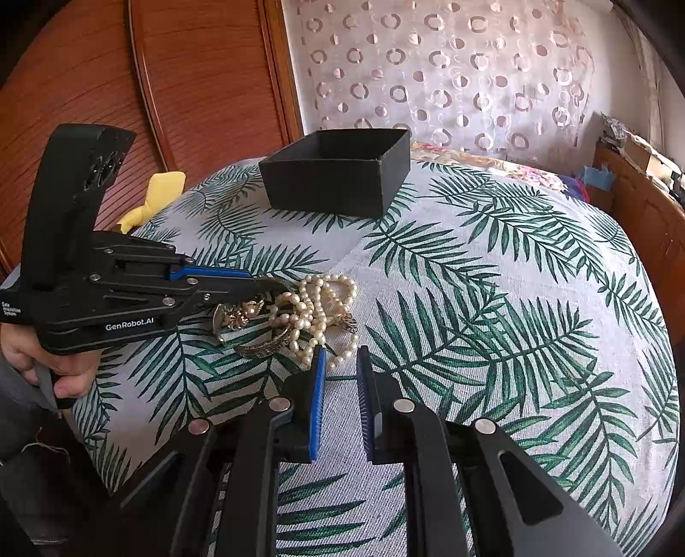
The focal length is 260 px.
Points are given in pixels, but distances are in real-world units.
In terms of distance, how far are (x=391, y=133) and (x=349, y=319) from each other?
0.785 ft

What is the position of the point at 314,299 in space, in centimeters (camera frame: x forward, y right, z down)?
(16.5, -1.7, 0.7)

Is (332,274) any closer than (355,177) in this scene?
Yes

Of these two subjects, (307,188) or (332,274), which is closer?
(332,274)

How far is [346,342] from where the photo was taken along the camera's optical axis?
5.77 inches

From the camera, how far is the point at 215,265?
0.718ft

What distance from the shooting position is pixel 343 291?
0.171m

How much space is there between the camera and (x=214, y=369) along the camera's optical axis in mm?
143

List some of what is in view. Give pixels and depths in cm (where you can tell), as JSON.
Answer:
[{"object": "patterned curtain", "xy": [450, 72]}, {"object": "dark metal bangle", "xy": [261, 349]}, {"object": "yellow cloth", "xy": [152, 201], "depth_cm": 51.9}, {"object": "wooden wall", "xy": [150, 86]}, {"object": "black box", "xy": [338, 171], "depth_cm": 21.1}, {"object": "gold trinket", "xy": [240, 317], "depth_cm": 16.5}]

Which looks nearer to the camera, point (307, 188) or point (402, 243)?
point (402, 243)

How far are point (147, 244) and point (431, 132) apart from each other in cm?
210.6

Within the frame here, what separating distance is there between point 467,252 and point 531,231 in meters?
0.085

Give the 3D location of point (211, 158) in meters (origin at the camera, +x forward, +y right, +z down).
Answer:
(0.898, -0.538, -0.540)

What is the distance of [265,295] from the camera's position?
0.176m

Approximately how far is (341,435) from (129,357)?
17.7 cm

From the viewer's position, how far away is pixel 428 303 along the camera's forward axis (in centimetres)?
15.9

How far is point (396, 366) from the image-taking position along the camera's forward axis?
0.132m

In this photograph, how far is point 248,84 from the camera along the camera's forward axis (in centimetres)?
89.5
